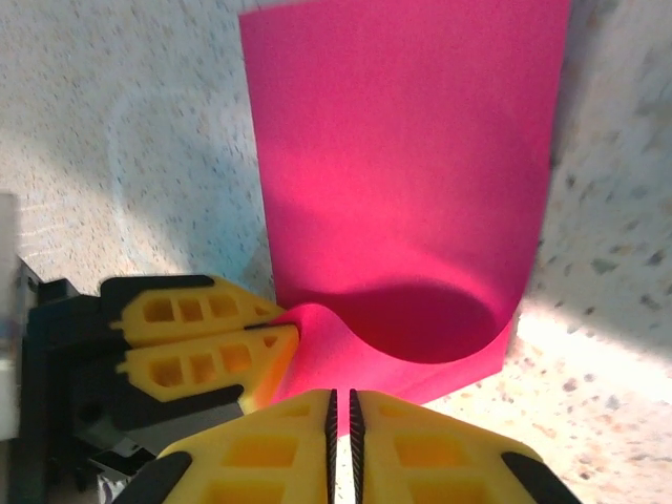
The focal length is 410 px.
Is point (379, 412) or the paper at (410, 179) the nearer one?
Options: the paper at (410, 179) | point (379, 412)
=> point (379, 412)
Depth of point (453, 294) from the viewer?
Options: 0.236 m | 0.459 m | 0.895 m | 0.121 m
=> 0.121 m
Find the distance between point (180, 35) and the camera.
Options: 0.078 m | 0.166 m
=> 0.166 m
Depth of point (333, 104) from the viewer?
Options: 0.067 m | 0.241 m | 0.035 m | 0.127 m
=> 0.127 m
How far does point (257, 233) lie from the point of view of this shot?
Options: 0.171 m | 0.344 m
=> 0.171 m
